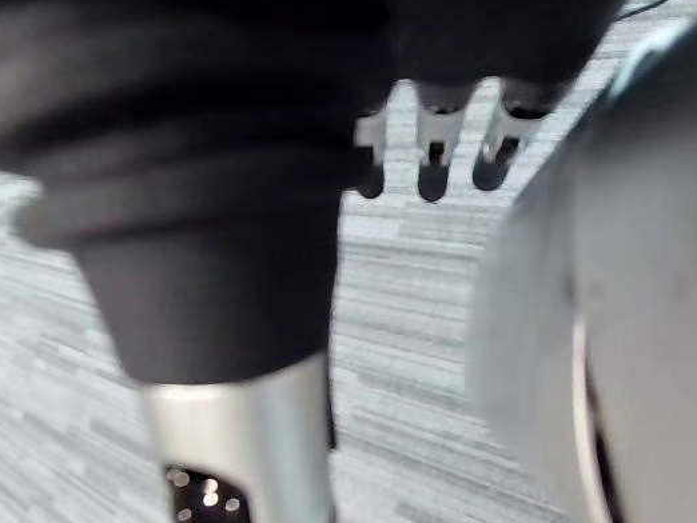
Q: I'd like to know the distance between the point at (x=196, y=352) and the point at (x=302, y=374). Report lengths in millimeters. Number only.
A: 16
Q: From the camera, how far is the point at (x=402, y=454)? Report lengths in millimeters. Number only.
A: 641
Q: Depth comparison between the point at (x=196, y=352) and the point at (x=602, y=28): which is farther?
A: point at (x=602, y=28)
